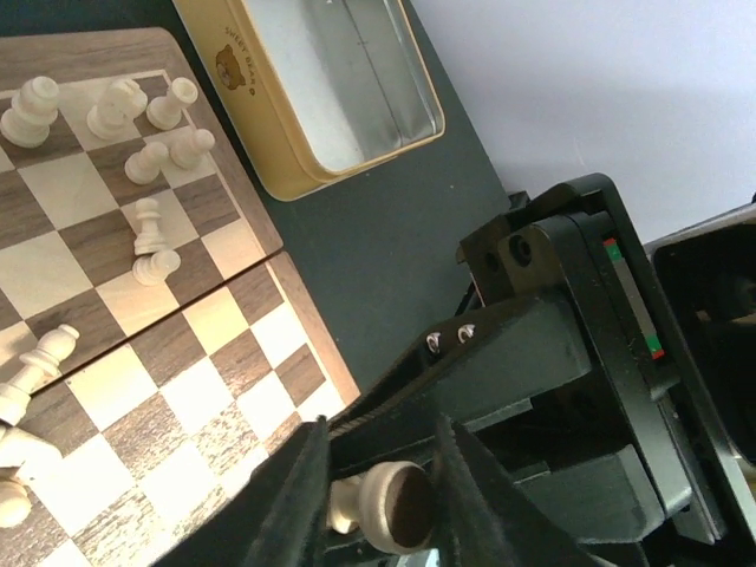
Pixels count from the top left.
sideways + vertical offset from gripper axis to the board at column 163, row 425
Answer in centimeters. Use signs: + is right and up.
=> -10.9, -8.9
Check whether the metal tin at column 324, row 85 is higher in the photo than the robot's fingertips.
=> yes
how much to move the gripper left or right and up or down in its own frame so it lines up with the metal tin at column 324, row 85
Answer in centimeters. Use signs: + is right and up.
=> -5.4, 5.6
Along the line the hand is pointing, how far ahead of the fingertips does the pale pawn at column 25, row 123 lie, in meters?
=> 0.127
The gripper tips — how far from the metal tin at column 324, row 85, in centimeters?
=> 36.5
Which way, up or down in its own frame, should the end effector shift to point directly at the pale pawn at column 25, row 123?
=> up
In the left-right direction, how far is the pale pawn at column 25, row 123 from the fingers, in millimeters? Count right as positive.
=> -150
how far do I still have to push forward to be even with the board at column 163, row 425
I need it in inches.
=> 4.0
